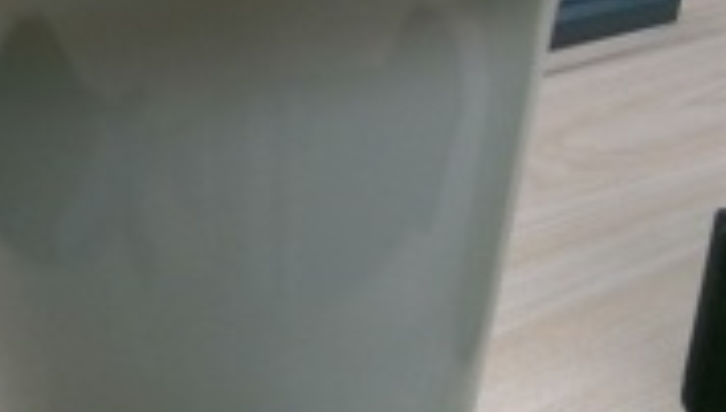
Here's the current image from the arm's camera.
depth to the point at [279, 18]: 2.9 inches
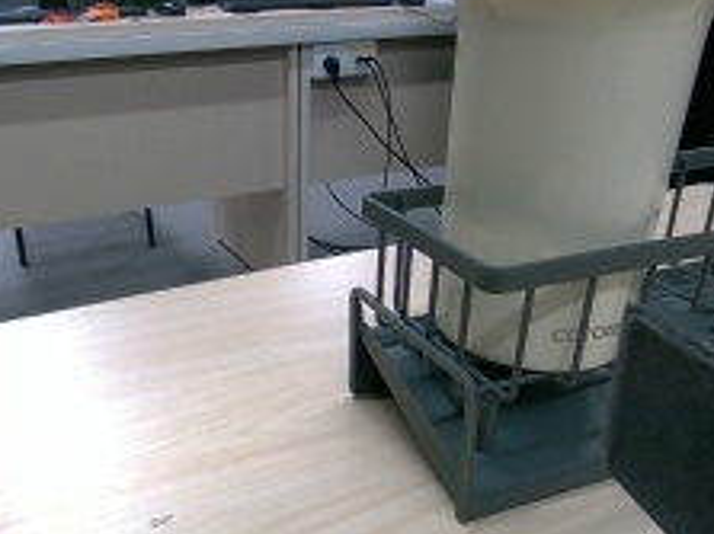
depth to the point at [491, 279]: 9.3 inches
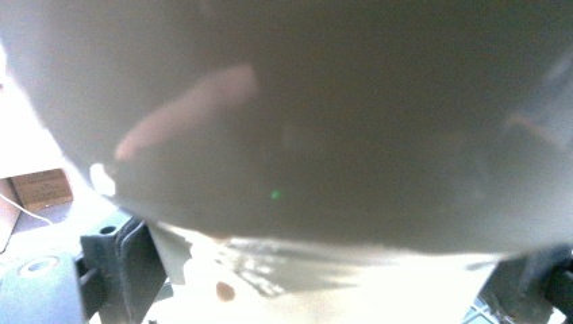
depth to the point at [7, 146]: 43.7 inches
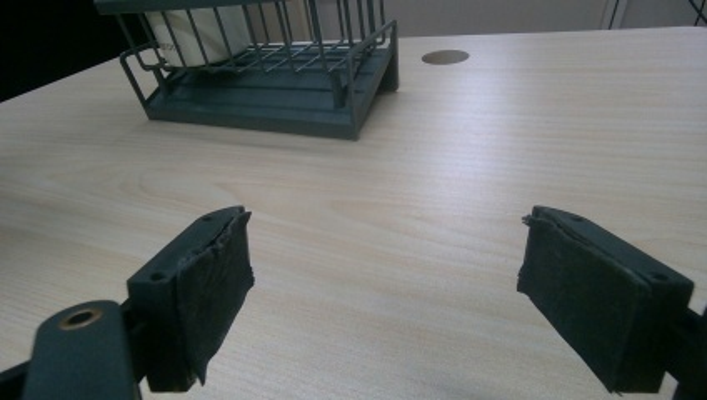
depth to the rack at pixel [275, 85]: 12.0 inches
